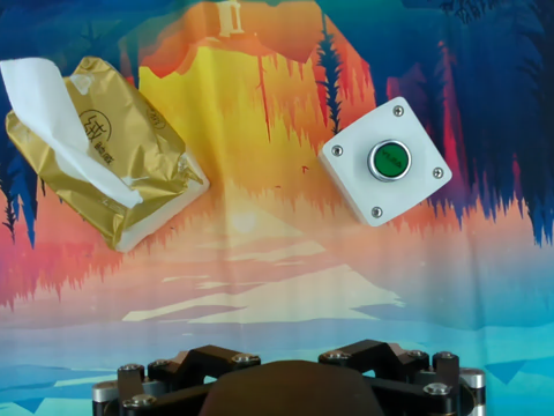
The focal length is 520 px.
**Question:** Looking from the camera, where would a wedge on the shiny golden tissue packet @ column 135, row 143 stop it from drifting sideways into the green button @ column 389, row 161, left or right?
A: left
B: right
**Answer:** B: right

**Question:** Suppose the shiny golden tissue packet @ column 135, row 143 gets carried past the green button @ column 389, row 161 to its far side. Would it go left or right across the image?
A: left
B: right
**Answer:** B: right

